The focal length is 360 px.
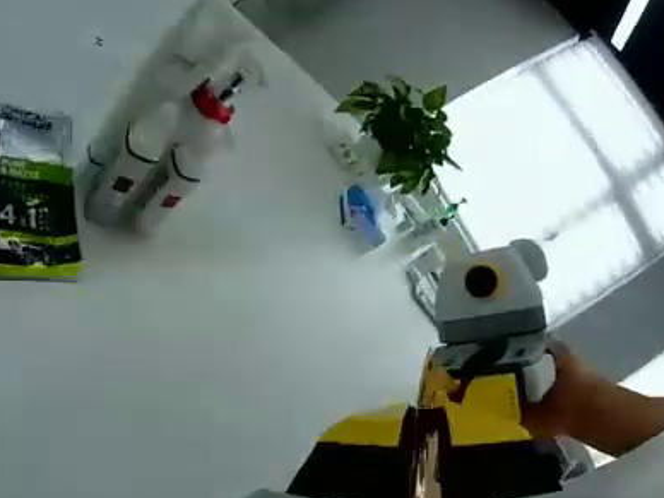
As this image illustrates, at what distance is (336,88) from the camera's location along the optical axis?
2.609 meters

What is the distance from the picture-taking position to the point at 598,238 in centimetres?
196.5

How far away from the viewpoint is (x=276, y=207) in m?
0.555

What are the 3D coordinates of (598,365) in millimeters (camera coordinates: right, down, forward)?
(1831, 868, 1959)

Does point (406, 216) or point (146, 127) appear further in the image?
point (406, 216)

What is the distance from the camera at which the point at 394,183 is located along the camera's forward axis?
1201 millimetres

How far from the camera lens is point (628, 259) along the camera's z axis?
1876 mm

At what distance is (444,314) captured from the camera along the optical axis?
0.776 ft

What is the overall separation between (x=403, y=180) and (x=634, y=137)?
2.069 m

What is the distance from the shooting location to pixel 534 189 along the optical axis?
213.3 cm

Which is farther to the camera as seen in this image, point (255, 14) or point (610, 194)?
point (255, 14)

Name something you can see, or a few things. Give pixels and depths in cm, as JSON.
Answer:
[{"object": "table", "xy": [166, 389], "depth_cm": 23.7}]

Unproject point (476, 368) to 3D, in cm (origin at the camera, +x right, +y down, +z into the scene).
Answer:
(7.6, 6.7, 17.9)

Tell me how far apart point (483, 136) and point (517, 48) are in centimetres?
76.8

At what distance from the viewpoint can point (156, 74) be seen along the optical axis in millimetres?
204

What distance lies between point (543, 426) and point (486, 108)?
249.6 cm

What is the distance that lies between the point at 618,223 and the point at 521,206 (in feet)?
2.439

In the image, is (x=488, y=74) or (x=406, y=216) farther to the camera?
(x=488, y=74)
